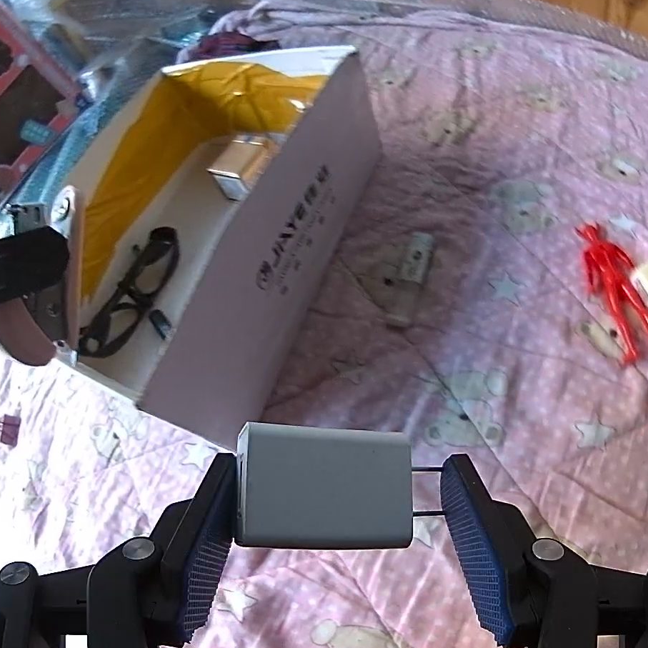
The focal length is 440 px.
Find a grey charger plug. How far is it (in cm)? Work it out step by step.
Location: (309, 486)
Endpoints: (323, 548), (326, 428)
Size in the image = sqrt((326 - 323)^2 + (548 - 428)^2) = 120 px
Real size ≈ 2.9 cm
Distance from the camera = focal length * real size / size in the image = 440 * 2.9 / 120 = 10.6 cm
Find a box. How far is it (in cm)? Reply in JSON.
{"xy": [238, 293], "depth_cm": 24.9}
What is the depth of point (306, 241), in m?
0.304
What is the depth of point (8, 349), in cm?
10.8
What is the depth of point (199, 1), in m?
0.569
